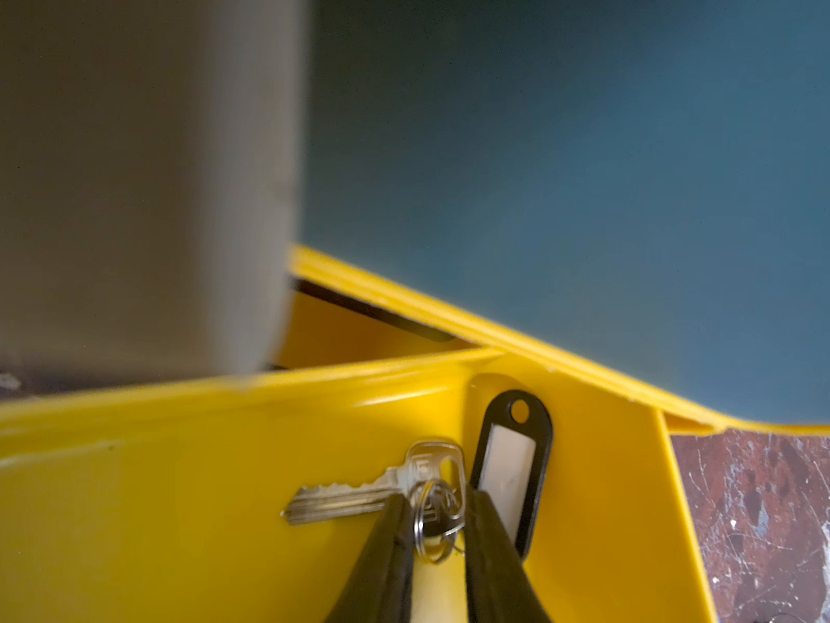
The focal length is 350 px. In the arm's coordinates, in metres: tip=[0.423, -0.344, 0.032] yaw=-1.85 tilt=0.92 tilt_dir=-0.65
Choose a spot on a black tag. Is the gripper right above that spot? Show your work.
Black tag: pixel (513, 464)
Spot straight below the gripper: (426, 503)
Offset right in the picture ~ 0.026 m
Offset up in the picture ~ 0.011 m
Picture right, in the arm's axes = (cos(yaw), sin(yaw)) = (cos(-1.85), sin(-1.85)) = (-0.276, -0.961)
Picture up, in the arm's axes = (-sin(yaw), cos(yaw)) = (0.961, -0.276)
Move = offset right * picture right + offset up * picture up = 0.026 * (-0.276, -0.961) + 0.011 * (0.961, -0.276) = (0.003, -0.028) m
New position = tip + move = (0.423, -0.344) + (0.003, -0.028) = (0.426, -0.372) m
Distance to move = sqrt(0.003**2 + (-0.028)**2) = 0.028 m
Lined up (within 0.02 m)? 0.028 >= 0.02, so no
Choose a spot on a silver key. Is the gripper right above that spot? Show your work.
Silver key: pixel (341, 498)
Spot straight below the gripper: (426, 503)
Offset right in the picture ~ -0.024 m
Offset up in the picture ~ 0.003 m
Picture right, in the arm's axes = (cos(yaw), sin(yaw)) = (cos(-1.85), sin(-1.85)) = (-0.276, -0.961)
Picture up, in the arm's axes = (-sin(yaw), cos(yaw)) = (0.961, -0.276)
Move = offset right * picture right + offset up * picture up = -0.024 * (-0.276, -0.961) + 0.003 * (0.961, -0.276) = (0.010, 0.022) m
New position = tip + move = (0.423, -0.344) + (0.010, 0.022) = (0.433, -0.322) m
Distance to move = sqrt(0.010**2 + 0.022**2) = 0.024 m
Lined up (within 0.02 m)? 0.024 >= 0.02, so no
